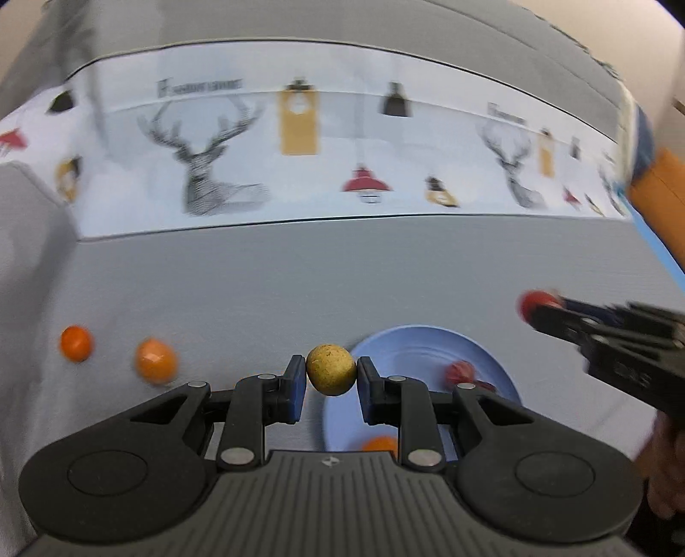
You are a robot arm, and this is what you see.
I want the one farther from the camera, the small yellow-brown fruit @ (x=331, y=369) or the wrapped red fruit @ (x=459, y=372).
wrapped red fruit

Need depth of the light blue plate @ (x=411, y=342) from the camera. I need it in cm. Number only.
30.9

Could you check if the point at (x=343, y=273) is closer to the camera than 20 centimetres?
No

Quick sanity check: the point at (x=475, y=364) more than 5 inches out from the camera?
Yes

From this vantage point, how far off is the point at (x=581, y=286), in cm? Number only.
44.8

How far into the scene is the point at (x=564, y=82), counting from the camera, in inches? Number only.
21.5

